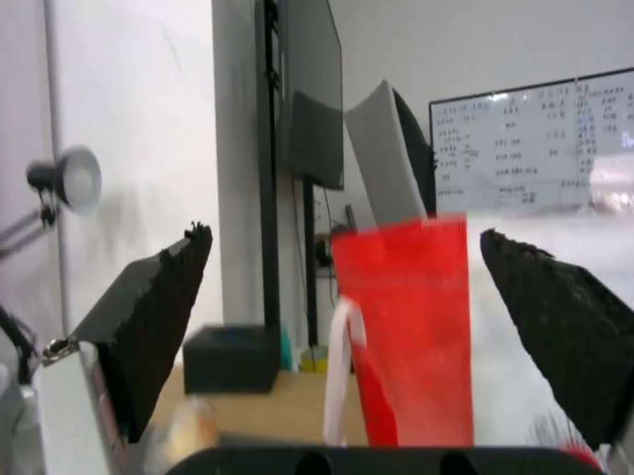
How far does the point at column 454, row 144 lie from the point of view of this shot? 262.3 centimeters
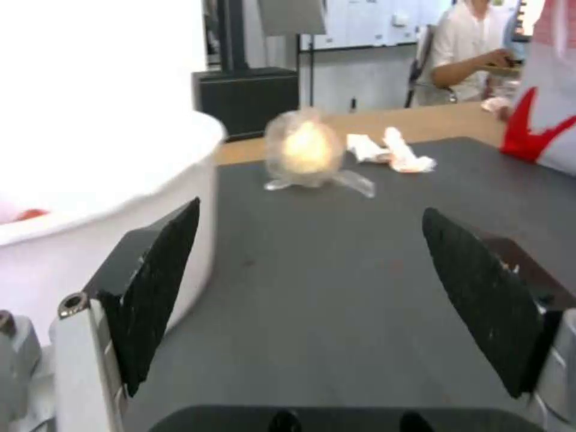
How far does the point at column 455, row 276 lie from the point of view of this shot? 10.8 centimeters
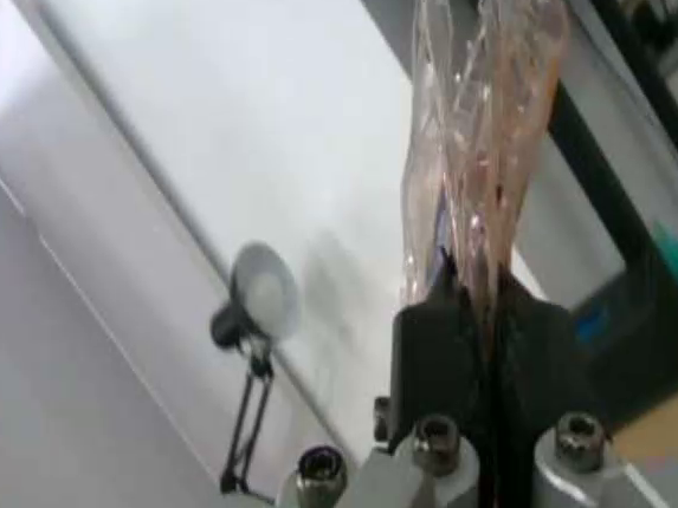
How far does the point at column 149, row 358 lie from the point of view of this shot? 134.5 centimeters
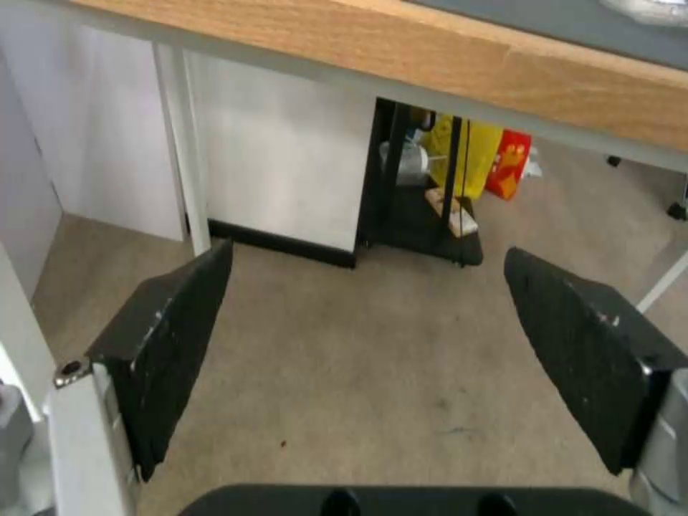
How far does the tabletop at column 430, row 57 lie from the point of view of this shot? 15.6 centimeters
